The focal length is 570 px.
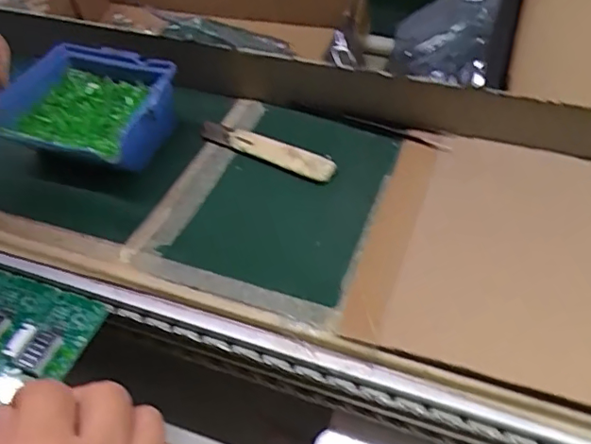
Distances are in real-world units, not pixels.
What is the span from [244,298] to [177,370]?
9.8 cm

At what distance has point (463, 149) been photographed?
0.410 metres

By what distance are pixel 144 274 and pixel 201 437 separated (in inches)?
5.19

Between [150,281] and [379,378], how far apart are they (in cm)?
14.7

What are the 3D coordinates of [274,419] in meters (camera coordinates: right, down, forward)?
(-0.015, 0.135, 0.387)

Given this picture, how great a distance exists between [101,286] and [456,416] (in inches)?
8.66

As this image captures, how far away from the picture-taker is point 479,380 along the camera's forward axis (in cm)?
28.5

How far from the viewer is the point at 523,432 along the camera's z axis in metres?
0.284

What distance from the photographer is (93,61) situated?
18.00 inches

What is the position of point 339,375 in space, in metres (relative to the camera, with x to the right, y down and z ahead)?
(0.024, 0.083, 0.307)

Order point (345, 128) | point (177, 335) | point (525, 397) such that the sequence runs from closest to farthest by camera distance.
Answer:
point (525, 397)
point (177, 335)
point (345, 128)

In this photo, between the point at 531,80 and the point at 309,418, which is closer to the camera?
the point at 309,418

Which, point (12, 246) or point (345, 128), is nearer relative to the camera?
point (12, 246)

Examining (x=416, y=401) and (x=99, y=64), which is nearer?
(x=416, y=401)

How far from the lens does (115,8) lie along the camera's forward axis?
0.942 m

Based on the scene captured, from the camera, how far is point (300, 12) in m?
0.837

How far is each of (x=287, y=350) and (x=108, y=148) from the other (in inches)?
7.56

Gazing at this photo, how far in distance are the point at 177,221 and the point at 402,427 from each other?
188 millimetres

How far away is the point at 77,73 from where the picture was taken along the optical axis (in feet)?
1.505

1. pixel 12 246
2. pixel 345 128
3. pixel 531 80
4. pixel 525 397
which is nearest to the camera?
pixel 525 397

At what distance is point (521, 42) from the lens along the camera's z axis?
0.483 m

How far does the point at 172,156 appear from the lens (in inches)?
16.94

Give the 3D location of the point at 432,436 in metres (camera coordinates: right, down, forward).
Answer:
(0.077, 0.121, 0.318)
